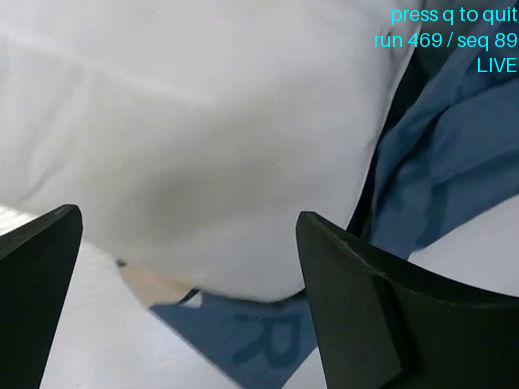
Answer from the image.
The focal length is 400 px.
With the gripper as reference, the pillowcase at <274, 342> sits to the right.
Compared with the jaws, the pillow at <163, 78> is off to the left.
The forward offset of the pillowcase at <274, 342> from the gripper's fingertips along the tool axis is 1.2 centimeters.
